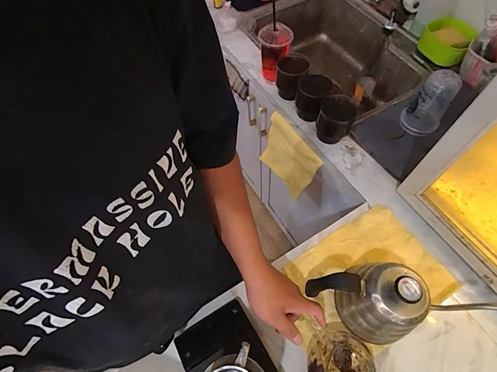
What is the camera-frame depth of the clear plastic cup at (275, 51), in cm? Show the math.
Opposite edges: (282, 23), (264, 78)
Physical span across the line of sight ≈ 16.1 cm
Span in the image = sqrt((282 - 264)^2 + (78 - 23)^2) = 58 px
Focal length ≈ 290 px
Depth = focal length * physical span / span in the image = 290 * 16.1 / 58 = 80.5 cm
